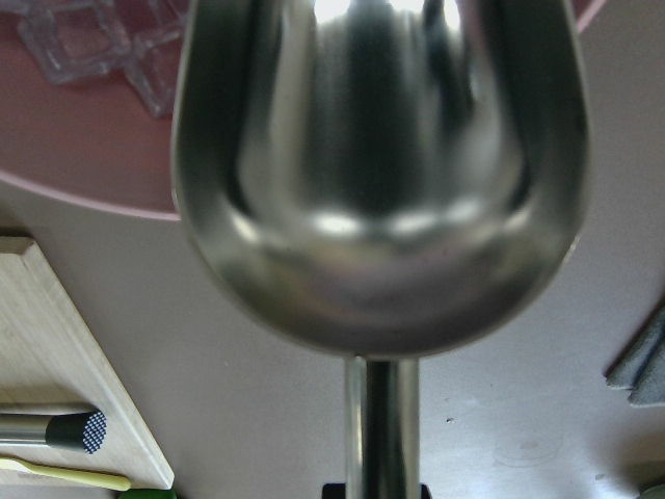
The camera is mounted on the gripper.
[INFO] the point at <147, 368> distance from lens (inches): 14.9
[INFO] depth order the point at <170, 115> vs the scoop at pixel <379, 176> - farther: point at <170, 115>
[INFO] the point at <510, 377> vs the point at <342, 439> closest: point at <510, 377>
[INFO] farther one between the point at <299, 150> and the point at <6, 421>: point at <6, 421>
